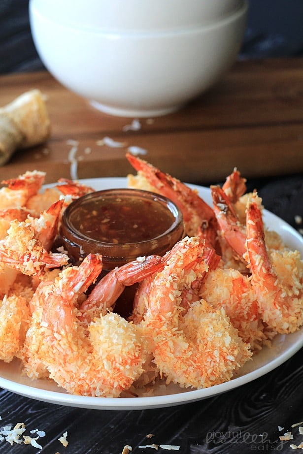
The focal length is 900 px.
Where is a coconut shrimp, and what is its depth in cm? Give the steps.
Location: (189, 329)
Endpoints: (168, 261), (210, 385)
Size in the image = √((210 - 168)² + (385 - 261)²) = 131 px
True size ≈ 6.1 cm
Distance from the camera = focal length × true size / size in the image = 900 × 6.1 / 131 = 41.9 cm
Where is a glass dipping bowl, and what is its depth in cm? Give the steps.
Location: (120, 226)
Endpoints: (60, 230), (182, 221)
Size in the image = √((182 - 60)² + (230 - 221)²) = 122 px
True size ≈ 6.5 cm
Distance from the camera = focal length × true size / size in the image = 900 × 6.5 / 122 = 48.0 cm
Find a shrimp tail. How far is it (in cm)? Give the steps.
Location: (228, 221)
Endpoints: (214, 186), (242, 256)
Size in the image = √((242 - 214)² + (256 - 186)²) = 75 px
True size ≈ 4.0 cm
Distance from the camera = focal length × true size / size in the image = 900 × 4.0 / 75 = 48.0 cm
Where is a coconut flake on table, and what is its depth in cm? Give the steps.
Location: (111, 143)
Endpoints: (96, 141), (125, 145)
Size in the image = √((125 - 96)² + (145 - 141)²) = 29 px
True size ≈ 2.3 cm
Distance from the camera = focal length × true size / size in the image = 900 × 2.3 / 29 = 71.4 cm
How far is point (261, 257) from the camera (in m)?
0.435
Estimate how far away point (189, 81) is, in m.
0.690
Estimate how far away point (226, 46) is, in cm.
69.1
